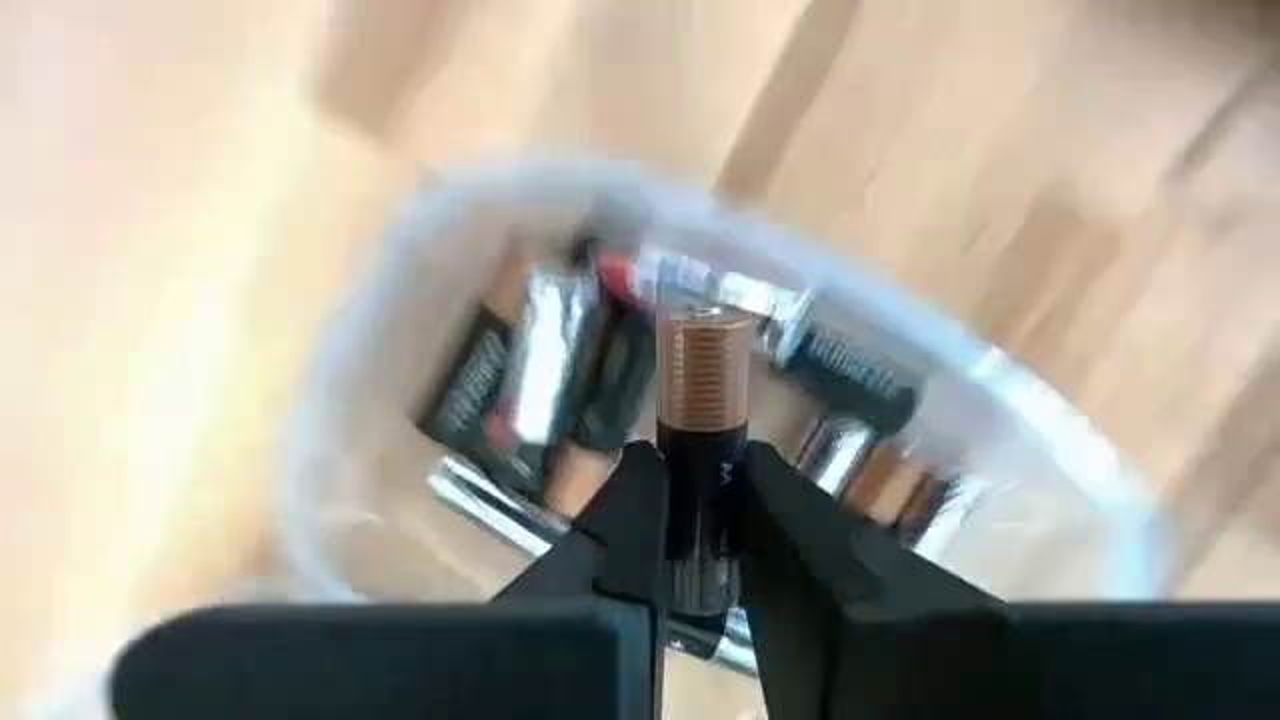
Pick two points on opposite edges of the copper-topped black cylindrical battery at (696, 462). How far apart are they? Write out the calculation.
Actual size ≈ 1.1 cm
Endpoints: (665, 462), (741, 462)
Size in the image = 741 - 665 = 76 px
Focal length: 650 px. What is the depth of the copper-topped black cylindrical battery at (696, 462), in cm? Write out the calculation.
Depth = focal length × actual size / size in the image = 650 × 1.1 / 76 = 9.4 cm
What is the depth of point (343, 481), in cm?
18.9
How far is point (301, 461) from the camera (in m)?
0.190
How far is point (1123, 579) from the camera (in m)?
0.175
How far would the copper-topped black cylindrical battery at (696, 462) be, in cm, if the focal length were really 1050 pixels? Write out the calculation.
Depth = focal length × actual size / size in the image = 1050 × 1.1 / 76 = 15.2 cm
